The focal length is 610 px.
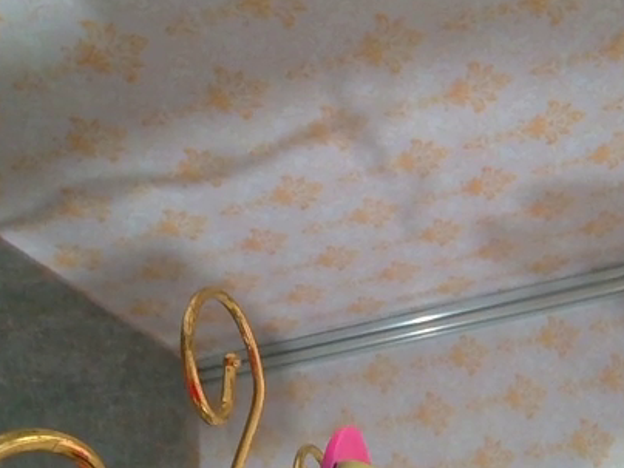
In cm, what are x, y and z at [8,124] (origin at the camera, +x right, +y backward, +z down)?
(-23.7, -48.0, -8.5)

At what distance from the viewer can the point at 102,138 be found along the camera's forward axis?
19.93 inches

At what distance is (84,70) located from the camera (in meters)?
0.45

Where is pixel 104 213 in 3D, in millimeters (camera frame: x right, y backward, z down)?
(-202, -594, -19)

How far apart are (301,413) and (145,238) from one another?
15.02 inches

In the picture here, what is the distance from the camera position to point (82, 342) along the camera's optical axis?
679 mm

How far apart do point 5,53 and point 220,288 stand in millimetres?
386

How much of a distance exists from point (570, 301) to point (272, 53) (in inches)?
22.58

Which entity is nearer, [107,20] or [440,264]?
[107,20]

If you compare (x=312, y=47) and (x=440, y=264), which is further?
(x=440, y=264)

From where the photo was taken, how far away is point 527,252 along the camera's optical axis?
752 millimetres

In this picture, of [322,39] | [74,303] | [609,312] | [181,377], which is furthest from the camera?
[181,377]

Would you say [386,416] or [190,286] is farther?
[386,416]

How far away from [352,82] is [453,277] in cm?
38.4

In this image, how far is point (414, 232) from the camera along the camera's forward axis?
0.69 meters

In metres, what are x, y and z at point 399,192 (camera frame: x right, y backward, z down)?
(0.088, -0.618, -0.042)

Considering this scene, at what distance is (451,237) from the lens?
701mm

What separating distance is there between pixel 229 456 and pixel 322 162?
517 mm

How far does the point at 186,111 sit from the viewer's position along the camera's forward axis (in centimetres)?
49.3

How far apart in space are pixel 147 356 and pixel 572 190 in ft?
1.84

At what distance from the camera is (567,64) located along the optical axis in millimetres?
490

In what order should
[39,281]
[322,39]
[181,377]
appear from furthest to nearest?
[181,377] → [39,281] → [322,39]

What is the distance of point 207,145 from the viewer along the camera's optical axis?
0.53m
